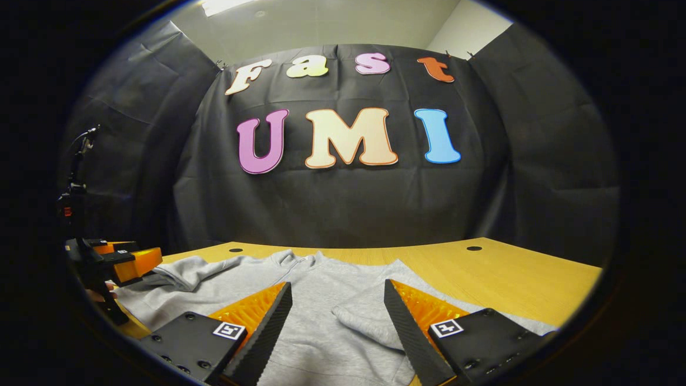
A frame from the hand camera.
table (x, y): (491,270)
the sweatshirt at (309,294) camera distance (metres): 0.293
